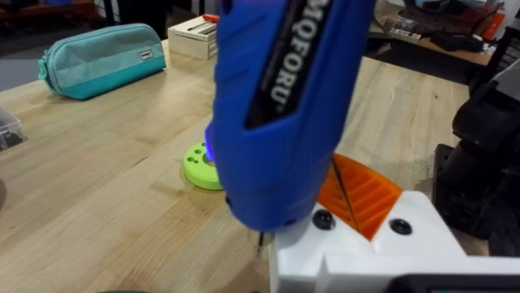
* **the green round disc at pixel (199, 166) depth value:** 39.2 centimeters.
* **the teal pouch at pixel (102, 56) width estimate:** 10.8 centimeters.
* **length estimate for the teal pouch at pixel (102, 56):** 22.7 centimeters.
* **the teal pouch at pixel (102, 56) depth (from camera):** 52.9 centimeters.
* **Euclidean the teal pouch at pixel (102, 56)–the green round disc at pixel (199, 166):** 30.7 centimeters.
